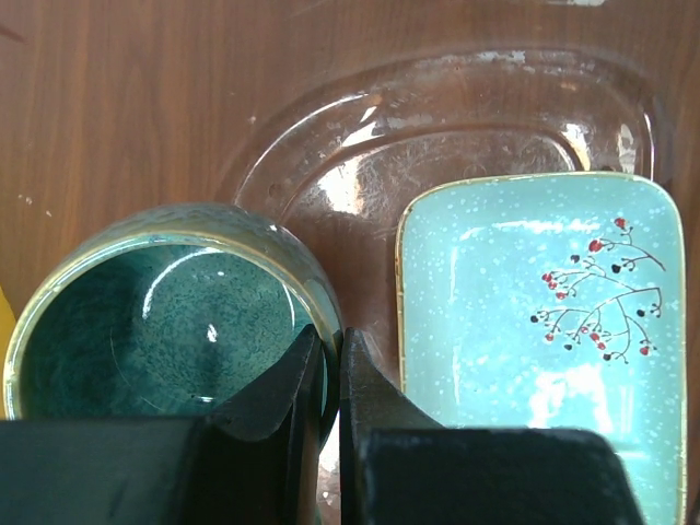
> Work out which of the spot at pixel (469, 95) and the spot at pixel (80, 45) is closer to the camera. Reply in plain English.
Of the spot at pixel (469, 95) and the spot at pixel (80, 45), the shallower in depth is the spot at pixel (469, 95).
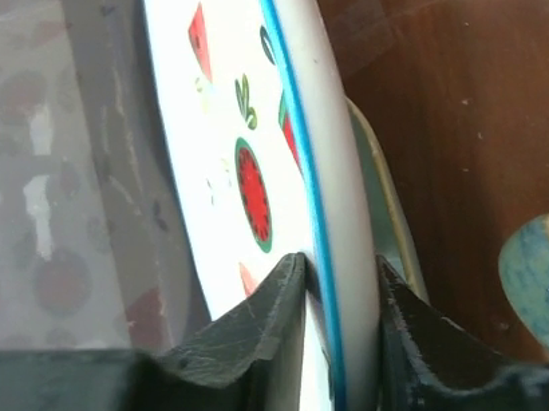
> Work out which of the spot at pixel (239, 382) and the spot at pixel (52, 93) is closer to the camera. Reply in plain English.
Of the spot at pixel (239, 382) and the spot at pixel (52, 93), the shallower in depth is the spot at pixel (239, 382).
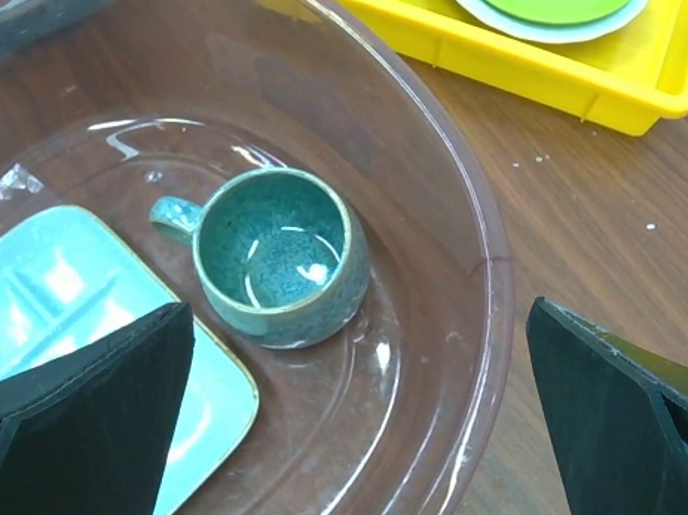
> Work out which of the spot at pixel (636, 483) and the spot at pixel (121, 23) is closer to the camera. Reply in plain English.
Of the spot at pixel (636, 483) and the spot at pixel (121, 23), the shallower in depth is the spot at pixel (636, 483).
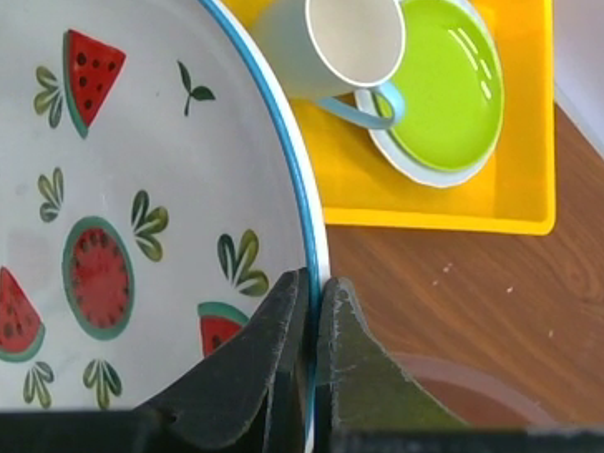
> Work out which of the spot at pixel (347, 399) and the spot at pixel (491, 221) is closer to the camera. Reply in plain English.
Of the spot at pixel (347, 399) and the spot at pixel (491, 221), the shallower in depth is the spot at pixel (347, 399).
